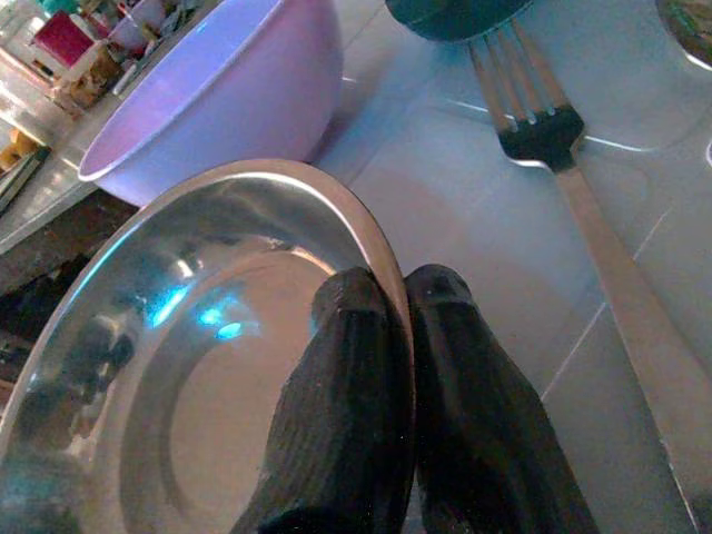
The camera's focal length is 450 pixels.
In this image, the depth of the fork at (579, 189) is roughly 113 millimeters.
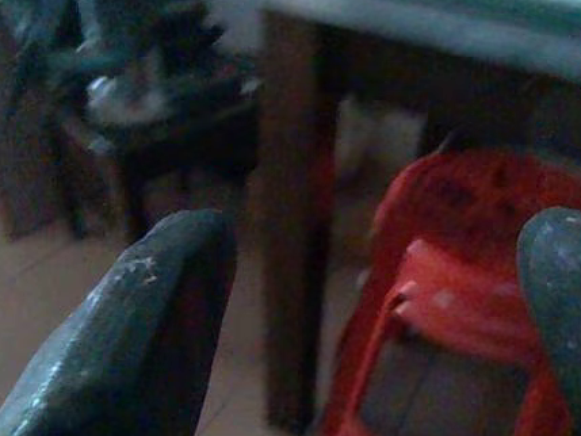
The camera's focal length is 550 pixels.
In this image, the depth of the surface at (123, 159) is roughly 858 millimeters.
